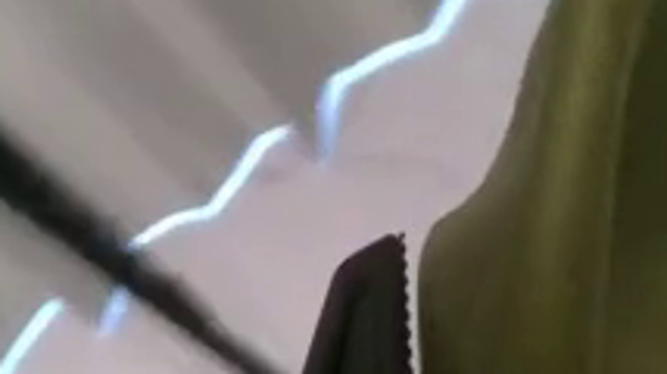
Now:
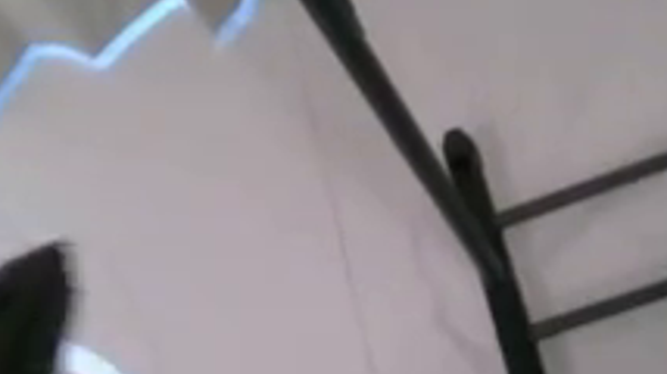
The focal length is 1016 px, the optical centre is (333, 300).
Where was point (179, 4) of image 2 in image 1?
[57, 310]
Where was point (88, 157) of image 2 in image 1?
out of view
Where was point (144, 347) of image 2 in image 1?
out of view
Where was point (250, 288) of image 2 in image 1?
out of view
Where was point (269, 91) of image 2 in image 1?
[159, 367]
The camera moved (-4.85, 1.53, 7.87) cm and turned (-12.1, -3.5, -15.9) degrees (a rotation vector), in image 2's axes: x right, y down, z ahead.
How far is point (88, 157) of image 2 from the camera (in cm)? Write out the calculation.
Match in image 1: out of view, so can't triangulate
Depth by eye: about 142.5 cm
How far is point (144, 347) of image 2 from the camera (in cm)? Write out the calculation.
Match in image 1: out of view, so can't triangulate
Depth by eye: about 127.9 cm
